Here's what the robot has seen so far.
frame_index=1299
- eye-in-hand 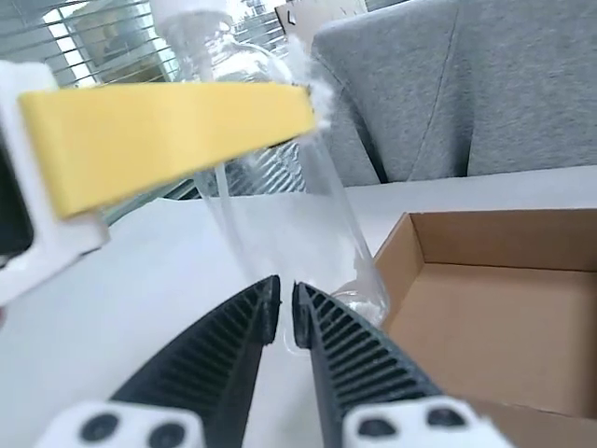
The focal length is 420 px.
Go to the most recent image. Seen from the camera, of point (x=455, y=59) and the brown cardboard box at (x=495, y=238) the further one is point (x=455, y=59).
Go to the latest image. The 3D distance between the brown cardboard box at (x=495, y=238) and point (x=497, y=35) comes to 17.7 cm.
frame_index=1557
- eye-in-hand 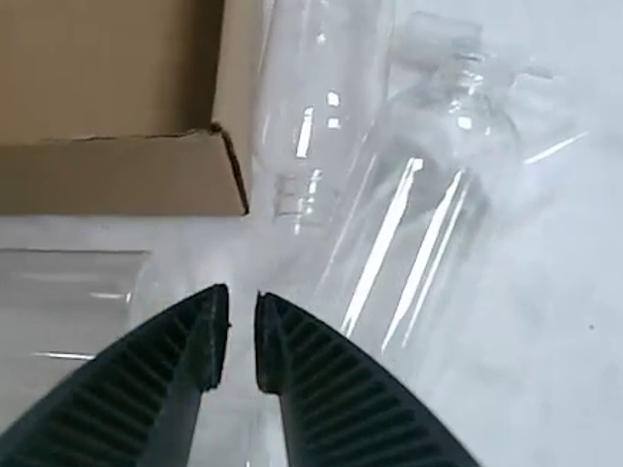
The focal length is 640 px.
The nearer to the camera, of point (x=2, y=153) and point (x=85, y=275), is point (x=2, y=153).
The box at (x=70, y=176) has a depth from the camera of 19.8 cm.
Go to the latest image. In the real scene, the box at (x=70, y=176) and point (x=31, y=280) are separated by 4.4 cm, point to point.
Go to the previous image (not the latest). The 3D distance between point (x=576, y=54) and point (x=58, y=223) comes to 40.2 cm.
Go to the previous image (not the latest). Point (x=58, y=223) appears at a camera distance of 7.2 cm.
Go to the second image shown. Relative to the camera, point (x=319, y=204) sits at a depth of 22.7 cm.
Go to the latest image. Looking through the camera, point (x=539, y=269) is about 21.4 cm away.
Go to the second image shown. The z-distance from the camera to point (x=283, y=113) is 24.2 cm.
